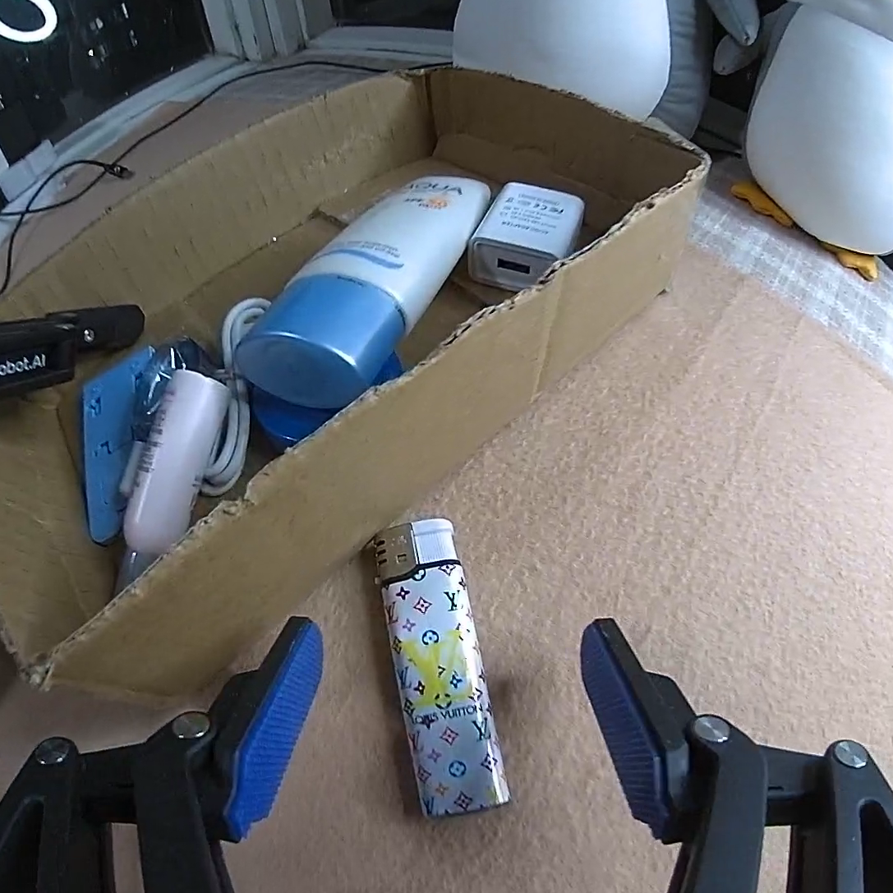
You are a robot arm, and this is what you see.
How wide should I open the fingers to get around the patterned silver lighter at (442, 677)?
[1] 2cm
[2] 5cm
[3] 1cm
[1] 2cm
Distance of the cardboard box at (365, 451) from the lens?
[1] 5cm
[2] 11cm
[2] 11cm
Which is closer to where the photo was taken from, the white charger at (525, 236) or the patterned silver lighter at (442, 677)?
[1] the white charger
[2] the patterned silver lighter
[2] the patterned silver lighter
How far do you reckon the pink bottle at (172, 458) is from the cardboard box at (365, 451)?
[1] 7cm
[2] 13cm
[1] 7cm
